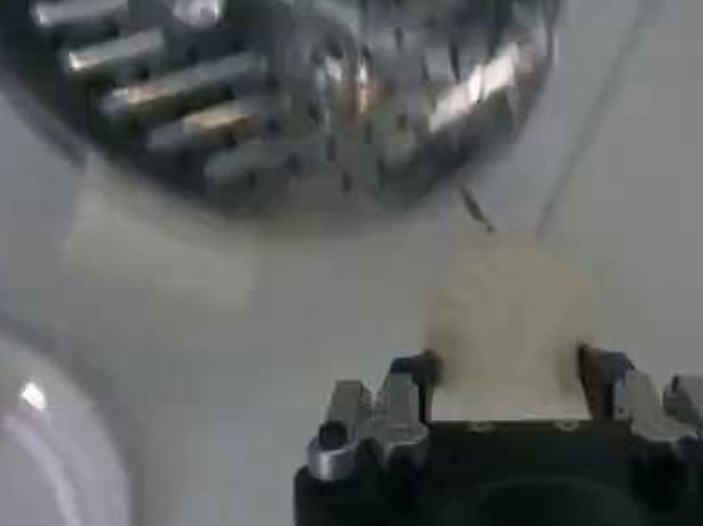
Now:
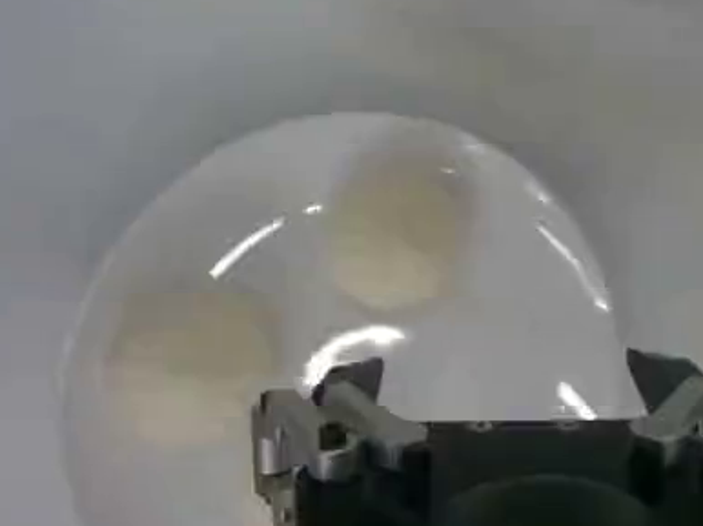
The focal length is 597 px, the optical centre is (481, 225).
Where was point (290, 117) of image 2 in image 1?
out of view
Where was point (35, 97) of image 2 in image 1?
out of view
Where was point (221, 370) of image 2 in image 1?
out of view
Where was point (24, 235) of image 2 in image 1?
out of view
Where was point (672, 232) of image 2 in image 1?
[240, 448]
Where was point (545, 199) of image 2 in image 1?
[84, 409]
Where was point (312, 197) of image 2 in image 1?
out of view
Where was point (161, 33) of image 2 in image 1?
out of view
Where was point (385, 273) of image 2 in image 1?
out of view
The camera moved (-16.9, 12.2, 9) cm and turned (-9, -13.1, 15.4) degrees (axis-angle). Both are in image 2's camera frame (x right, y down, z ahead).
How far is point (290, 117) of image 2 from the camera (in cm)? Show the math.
Match in image 1: out of view, so can't triangulate
Estimated depth ~ 33.7 cm
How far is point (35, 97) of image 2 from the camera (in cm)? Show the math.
Match in image 1: out of view, so can't triangulate
Estimated depth ~ 29.8 cm
